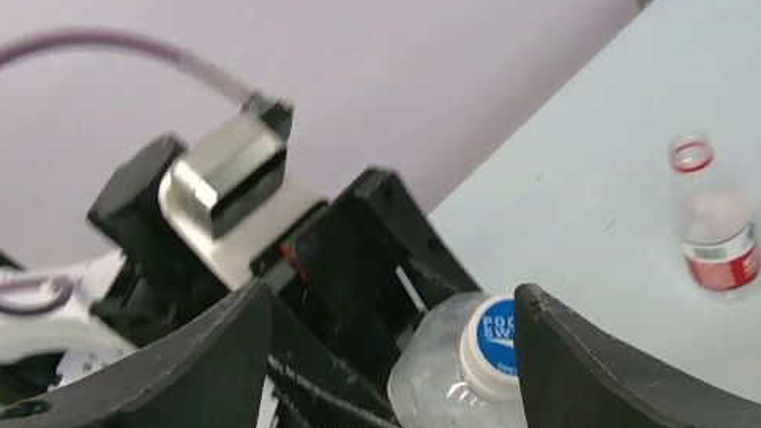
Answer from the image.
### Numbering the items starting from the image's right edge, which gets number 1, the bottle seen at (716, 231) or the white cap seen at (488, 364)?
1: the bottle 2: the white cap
1

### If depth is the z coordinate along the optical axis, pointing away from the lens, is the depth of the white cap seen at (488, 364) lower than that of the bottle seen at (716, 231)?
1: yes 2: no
1

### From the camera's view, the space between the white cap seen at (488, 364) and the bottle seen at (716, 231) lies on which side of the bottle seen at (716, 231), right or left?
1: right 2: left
2

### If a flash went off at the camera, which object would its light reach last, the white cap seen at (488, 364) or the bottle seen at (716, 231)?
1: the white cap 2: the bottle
2

